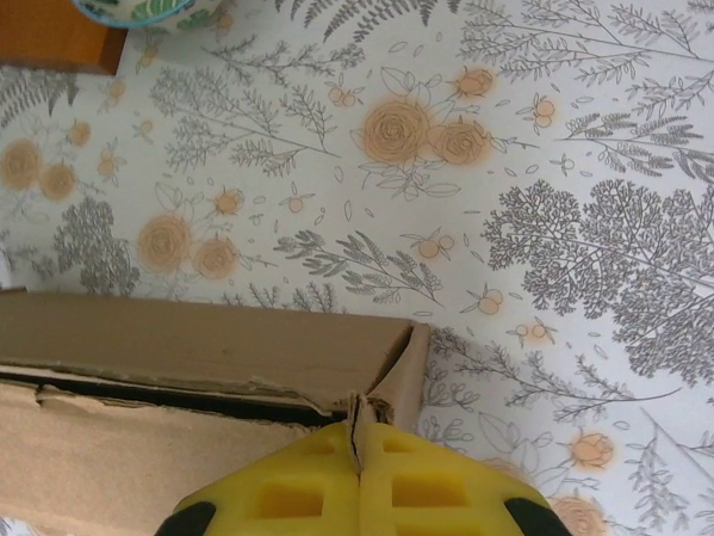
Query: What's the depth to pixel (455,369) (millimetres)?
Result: 266 millimetres
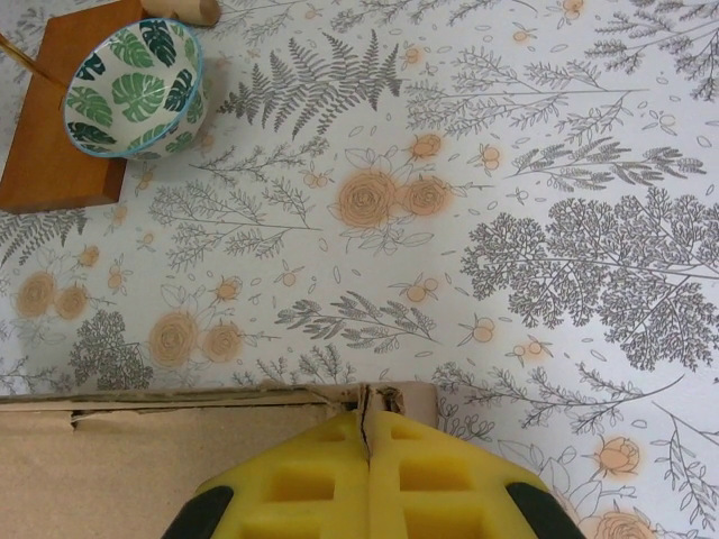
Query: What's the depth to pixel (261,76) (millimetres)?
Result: 370 millimetres
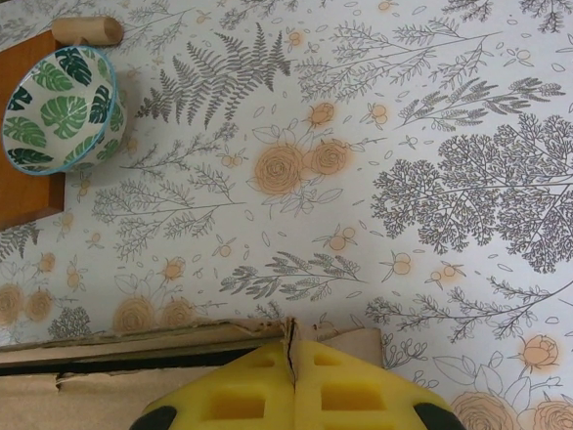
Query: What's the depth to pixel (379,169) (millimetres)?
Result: 282 millimetres
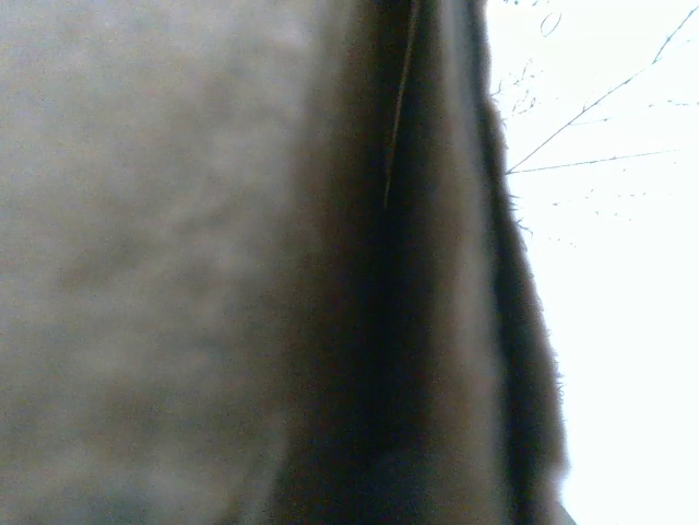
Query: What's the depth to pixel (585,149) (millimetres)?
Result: 97 millimetres
